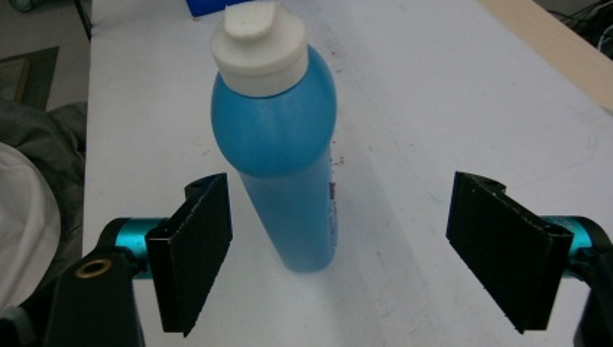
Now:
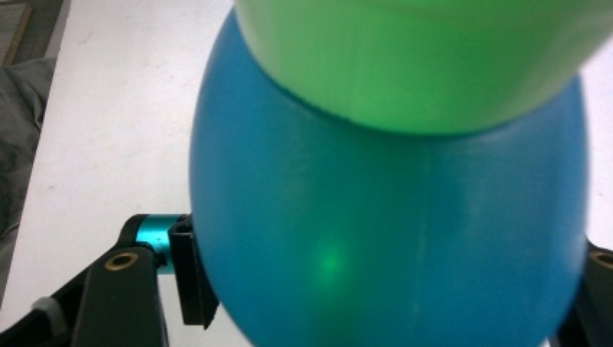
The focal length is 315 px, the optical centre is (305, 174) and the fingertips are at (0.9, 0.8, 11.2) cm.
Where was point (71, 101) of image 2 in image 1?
[104, 131]
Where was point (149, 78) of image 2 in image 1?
[160, 107]
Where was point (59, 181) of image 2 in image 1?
[106, 187]
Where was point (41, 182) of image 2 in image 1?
[93, 190]
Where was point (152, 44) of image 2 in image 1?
[159, 81]
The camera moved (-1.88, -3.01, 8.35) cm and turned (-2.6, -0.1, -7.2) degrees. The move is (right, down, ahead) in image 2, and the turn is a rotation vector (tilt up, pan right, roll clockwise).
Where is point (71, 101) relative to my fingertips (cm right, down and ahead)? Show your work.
In image 1: (104, 131)
Lens distortion: small
With the camera's turn undone = (104, 131) rotated by (2.6, 0.1, 7.2) degrees = (111, 91)
Shift in x = 111 - 71 = 40 px
Pixels from centre = 111 - 305 = -194 px
Depth = (focal length × move right - pixels from centre × move ahead) / shift = (315 × (-1.88) - (-194) × 8.35) / 40 = (-592.2 - (-1619.9)) / 40 = 1027.7 / 40 = 25.7 cm
Right of the camera ≈ -19.3 cm
Down from the camera ≈ -6.0 cm
From the fingertips = (right, down, depth) - fingertips = (-19.3, -6.0, 25.7) - (0.9, 0.8, 11.2) = (-20.2, -6.8, 14.5) cm
Between the fingers? no
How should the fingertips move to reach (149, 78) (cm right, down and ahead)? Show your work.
In image 1: (160, 107)
Lens distortion: small
With the camera's turn undone = (160, 107) rotated by (2.6, 0.1, 7.2) degrees = (169, 74)
Shift in x = 169 - 149 = 20 px
Pixels from centre = 169 - 305 = -136 px
Depth = (focal length × move right - pixels from centre × move ahead) / shift = (315 × (-1.88) - (-136) × 8.35) / 20 = (-592.2 - (-1135.6)) / 20 = 543.4 / 20 = 27.2 cm
Right of the camera = (x - centre x) × depth / focal length = (149 - 305) × 27.2 / 315 = -13.5 cm
Down from the camera = (y - centre y) × depth / focal length = (78 - 174) × 27.2 / 315 = -8.3 cm
From the fingertips = (right, down, depth) - fingertips = (-13.5, -8.3, 27.2) - (0.9, 0.8, 11.2) = (-14.4, -9.1, 16.0) cm
Between the fingers? no
